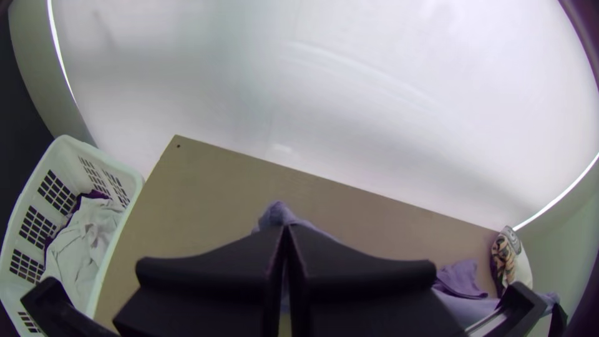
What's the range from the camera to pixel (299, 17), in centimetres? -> 23.0 centimetres
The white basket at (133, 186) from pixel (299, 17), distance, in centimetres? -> 42.2 centimetres
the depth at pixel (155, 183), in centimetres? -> 34.2 centimetres
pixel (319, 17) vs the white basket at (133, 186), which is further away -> The white basket at (133, 186)
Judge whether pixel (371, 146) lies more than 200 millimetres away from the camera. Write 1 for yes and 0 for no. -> 1
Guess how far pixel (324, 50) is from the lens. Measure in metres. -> 0.264 metres
